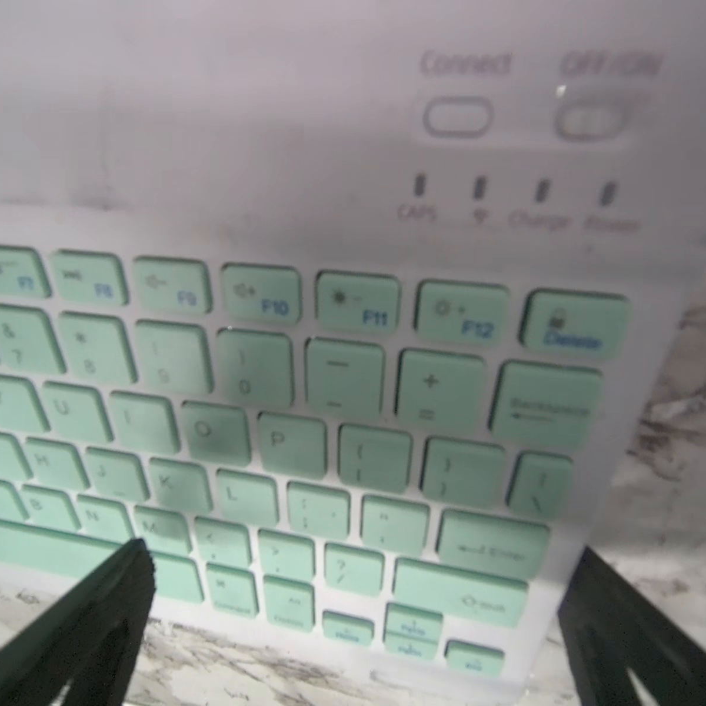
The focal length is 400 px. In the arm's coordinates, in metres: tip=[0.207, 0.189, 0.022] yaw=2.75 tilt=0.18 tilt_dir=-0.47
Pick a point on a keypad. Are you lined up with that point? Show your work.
Keypad: pixel (13, 430)
Going straight down, the gripper lands at: (353, 561)
Gap right in the picture ≈ -0.087 m
Gap up in the picture ≈ 0.026 m
Picture right, in the arm's axes = (cos(yaw), sin(yaw)) = (cos(2.75), sin(2.75)) = (-0.924, 0.382)
Picture up, in the arm's axes = (-sin(yaw), cos(yaw)) = (-0.382, -0.924)
Move = gap right × picture right + gap up × picture up = -0.087 × (-0.924, 0.382) + 0.026 × (-0.382, -0.924) = (0.070, -0.057) m
New position = tip + move = (0.207, 0.189) + (0.070, -0.057) = (0.277, 0.132) m
Distance to move = √(0.070² + (-0.057)²) = 0.090 m
Lined up (within 0.02 m)? 0.090 ≥ 0.02, so no
